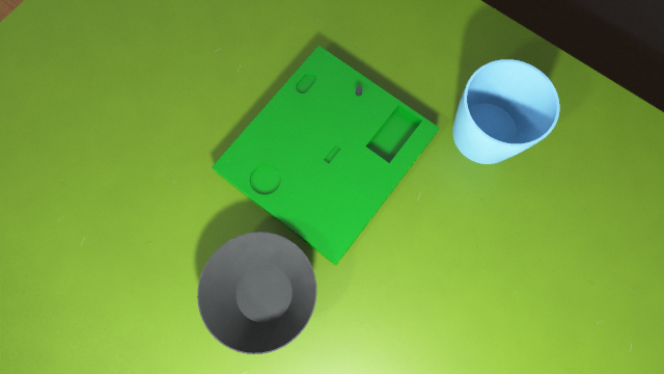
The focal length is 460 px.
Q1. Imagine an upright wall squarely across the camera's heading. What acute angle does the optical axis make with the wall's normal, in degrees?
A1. 75

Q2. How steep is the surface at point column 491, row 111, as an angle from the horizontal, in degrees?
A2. 0

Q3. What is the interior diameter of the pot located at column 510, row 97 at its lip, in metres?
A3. 0.096

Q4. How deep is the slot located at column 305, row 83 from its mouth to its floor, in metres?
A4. 0.004

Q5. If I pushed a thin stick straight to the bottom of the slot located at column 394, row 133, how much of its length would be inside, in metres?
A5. 0.016

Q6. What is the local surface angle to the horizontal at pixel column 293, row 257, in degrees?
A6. 60

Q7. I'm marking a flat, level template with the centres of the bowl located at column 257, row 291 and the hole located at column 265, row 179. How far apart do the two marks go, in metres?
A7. 0.129

